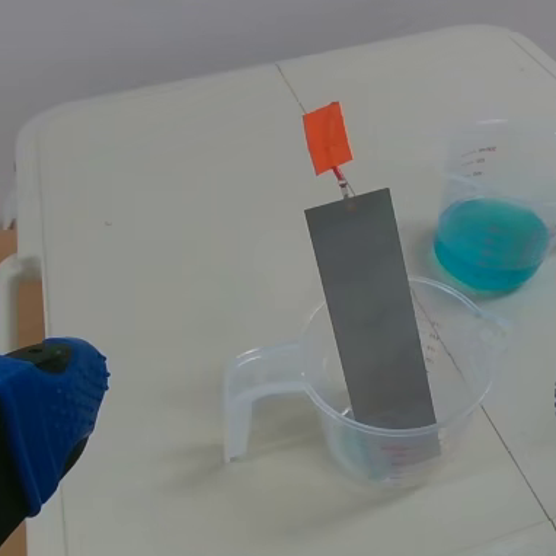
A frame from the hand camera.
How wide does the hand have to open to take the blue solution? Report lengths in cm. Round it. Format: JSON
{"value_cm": 7}

